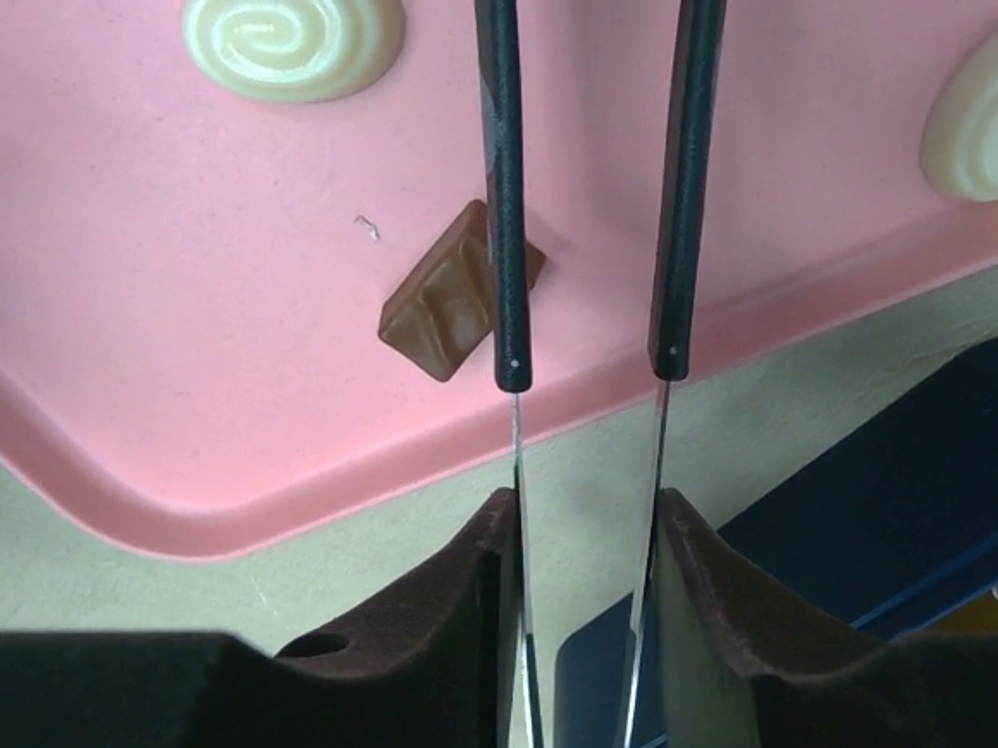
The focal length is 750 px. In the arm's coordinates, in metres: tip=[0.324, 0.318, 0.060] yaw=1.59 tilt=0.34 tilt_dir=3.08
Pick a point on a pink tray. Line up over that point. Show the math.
Pink tray: at (123, 275)
Where the gripper would land: (585, 414)
Error right in the picture ≈ -0.103 m
Error up in the picture ≈ 0.033 m
Picture right, in the arm's axes = (cos(yaw), sin(yaw)) = (cos(1.59), sin(1.59)) = (-0.019, 1.000)
Picture up, in the arm's axes = (-sin(yaw), cos(yaw)) = (-1.000, -0.019)
Move = error right × picture right + error up × picture up = -0.103 × (-0.019, 1.000) + 0.033 × (-1.000, -0.019) = (-0.031, -0.104) m
Goal = tip + move = (0.324, 0.318) + (-0.031, -0.104) = (0.293, 0.214) m
Length of the move = √((-0.031)² + (-0.104)²) = 0.109 m
Lined up to begin with (within 0.02 m)? 0.109 ≥ 0.02, so no
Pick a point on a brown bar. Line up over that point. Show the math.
Brown bar: at (437, 317)
Where the gripper would land: (585, 414)
Error right in the picture ≈ -0.031 m
Error up in the picture ≈ 0.028 m
Picture right, in the arm's axes = (cos(yaw), sin(yaw)) = (cos(1.59), sin(1.59)) = (-0.019, 1.000)
Picture up, in the arm's axes = (-sin(yaw), cos(yaw)) = (-1.000, -0.019)
Move = error right × picture right + error up × picture up = -0.031 × (-0.019, 1.000) + 0.028 × (-1.000, -0.019) = (-0.027, -0.032) m
Goal = tip + move = (0.324, 0.318) + (-0.027, -0.032) = (0.297, 0.286) m
Length of the move = √((-0.027)² + (-0.032)²) = 0.042 m
Lined up to begin with (within 0.02 m)? 0.042 ≥ 0.02, so no
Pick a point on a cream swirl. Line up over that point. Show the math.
Cream swirl: at (284, 50)
Where the gripper would land: (585, 414)
Error right in the picture ≈ -0.051 m
Error up in the picture ≈ 0.079 m
Picture right, in the arm's axes = (cos(yaw), sin(yaw)) = (cos(1.59), sin(1.59)) = (-0.019, 1.000)
Picture up, in the arm's axes = (-sin(yaw), cos(yaw)) = (-1.000, -0.019)
Move = error right × picture right + error up × picture up = -0.051 × (-0.019, 1.000) + 0.079 × (-1.000, -0.019) = (-0.078, -0.053) m
Goal = tip + move = (0.324, 0.318) + (-0.078, -0.053) = (0.246, 0.265) m
Length of the move = √((-0.078)² + (-0.053)²) = 0.094 m
Lined up to begin with (within 0.02 m)? 0.094 ≥ 0.02, so no
